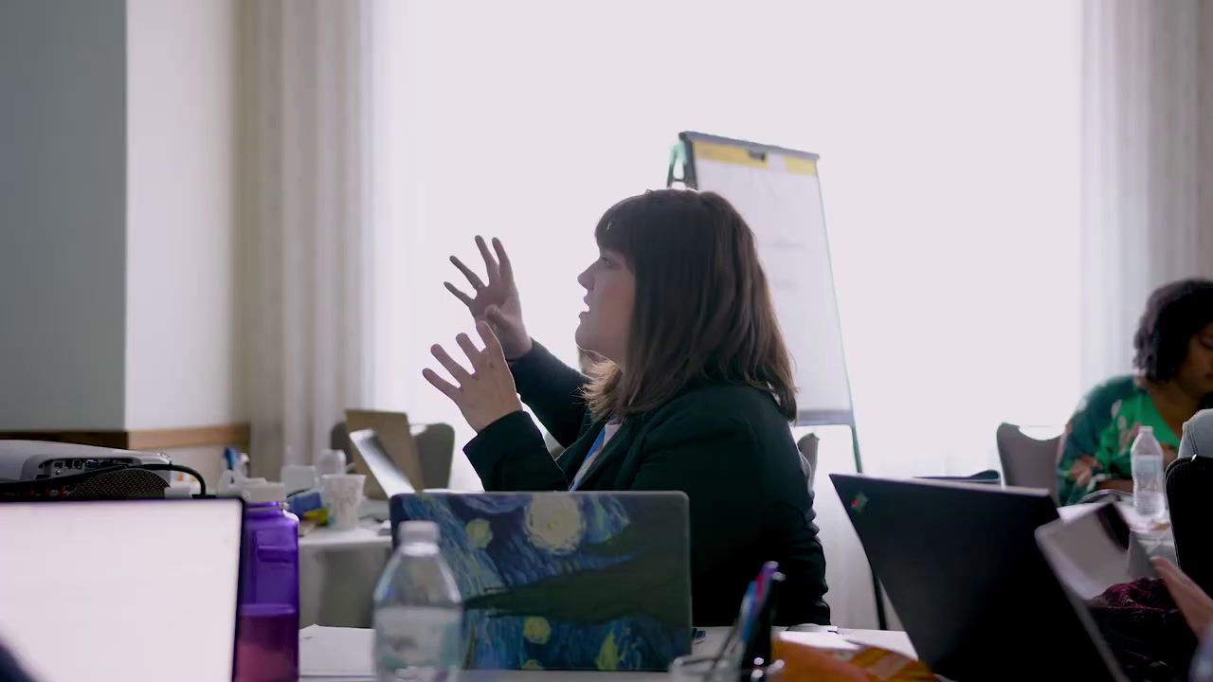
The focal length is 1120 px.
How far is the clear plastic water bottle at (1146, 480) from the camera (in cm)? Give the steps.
Endpoints: (1144, 426), (1151, 520)
Actual span ≈ 24.5 cm
Apparent span = √((1151 − 1144)² + (520 − 426)²) = 94 px
Distance from the camera = focal length × actual span ÷ apparent span = 1120 × 24.5 ÷ 94 = 291.9 cm
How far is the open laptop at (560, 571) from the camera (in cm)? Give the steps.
Endpoints: (393, 543), (689, 544)
Actual span ≈ 31.6 cm
Apparent span = √((689 − 393)² + (544 − 543)²) = 296 px
Distance from the camera = focal length × actual span ÷ apparent span = 1120 × 31.6 ÷ 296 = 119.6 cm
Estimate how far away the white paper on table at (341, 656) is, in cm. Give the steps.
Endpoints: (299, 653), (372, 653)
Actual span ≈ 9.1 cm
Apparent span = 372 − 299 = 73 px
Distance from the camera = focal length × actual span ÷ apparent span = 1120 × 9.1 ÷ 73 = 139.6 cm
